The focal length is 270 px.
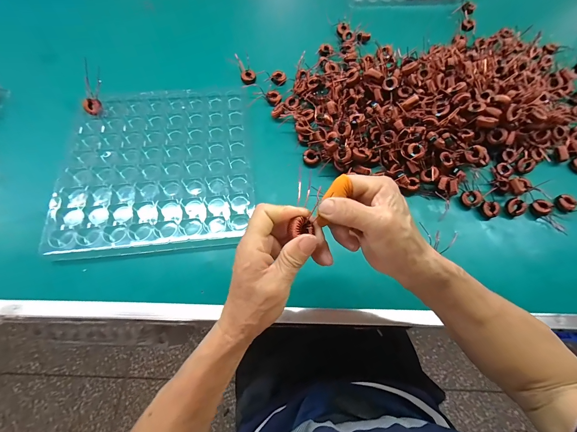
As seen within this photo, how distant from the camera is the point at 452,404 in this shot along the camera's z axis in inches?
37.05

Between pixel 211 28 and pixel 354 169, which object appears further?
pixel 211 28

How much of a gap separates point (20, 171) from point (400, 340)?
0.70 m

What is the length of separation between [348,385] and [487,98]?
49.8 cm

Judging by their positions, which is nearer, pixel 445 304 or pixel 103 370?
pixel 445 304

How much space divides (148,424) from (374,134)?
465mm

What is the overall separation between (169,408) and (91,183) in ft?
1.09

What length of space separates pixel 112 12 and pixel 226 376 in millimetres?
889

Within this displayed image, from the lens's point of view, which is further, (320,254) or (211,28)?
(211,28)

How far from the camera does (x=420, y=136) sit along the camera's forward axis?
0.42 metres

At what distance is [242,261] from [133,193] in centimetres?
27.0

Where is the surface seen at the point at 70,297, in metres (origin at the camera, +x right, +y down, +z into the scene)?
(-0.287, 0.108, 0.356)

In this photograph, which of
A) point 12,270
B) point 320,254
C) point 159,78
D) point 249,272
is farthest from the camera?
point 159,78

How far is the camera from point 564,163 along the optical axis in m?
0.46

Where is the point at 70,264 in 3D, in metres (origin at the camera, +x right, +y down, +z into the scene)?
(-0.293, 0.066, 0.364)

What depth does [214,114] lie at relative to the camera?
0.47m

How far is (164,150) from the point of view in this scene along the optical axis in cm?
43.6

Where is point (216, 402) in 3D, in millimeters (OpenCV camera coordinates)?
(-70, 181, 261)

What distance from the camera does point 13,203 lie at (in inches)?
15.84

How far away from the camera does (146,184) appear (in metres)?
0.41

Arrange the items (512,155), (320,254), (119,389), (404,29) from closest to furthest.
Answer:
(320,254)
(512,155)
(404,29)
(119,389)

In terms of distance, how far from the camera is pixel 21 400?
0.88 metres

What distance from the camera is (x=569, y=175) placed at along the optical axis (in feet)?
1.52
